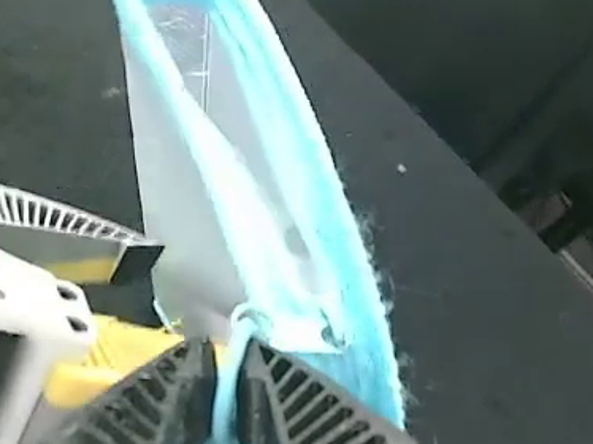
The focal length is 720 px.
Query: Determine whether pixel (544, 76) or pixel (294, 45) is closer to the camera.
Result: Pixel (294, 45)
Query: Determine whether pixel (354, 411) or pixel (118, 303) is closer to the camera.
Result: Pixel (354, 411)
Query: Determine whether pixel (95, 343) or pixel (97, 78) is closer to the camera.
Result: Pixel (95, 343)
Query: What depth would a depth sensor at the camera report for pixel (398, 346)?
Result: 395 mm
